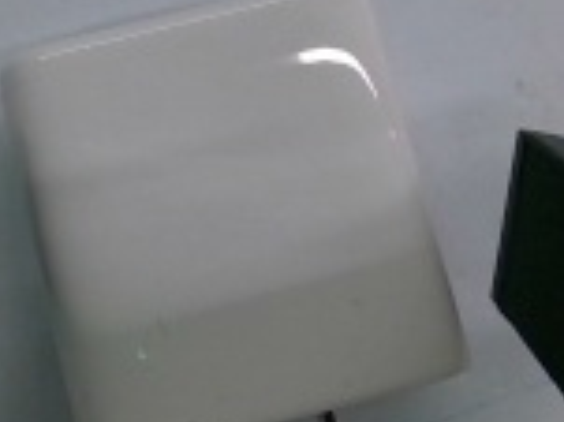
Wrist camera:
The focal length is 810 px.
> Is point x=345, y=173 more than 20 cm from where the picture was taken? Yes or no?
no
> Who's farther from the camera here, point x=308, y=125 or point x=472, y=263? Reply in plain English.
Point x=472, y=263 is further.
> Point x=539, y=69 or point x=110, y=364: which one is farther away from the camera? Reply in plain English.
Point x=539, y=69, I'd say.
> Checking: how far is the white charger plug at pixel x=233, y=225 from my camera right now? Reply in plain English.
9.8 cm.
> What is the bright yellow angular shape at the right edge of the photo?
It's black or very dark, not yellow.
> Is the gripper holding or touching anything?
Nothing that can be seen.
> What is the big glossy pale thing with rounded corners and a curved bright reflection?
It is a smooth white block that looks like plastic, possibly a charger.
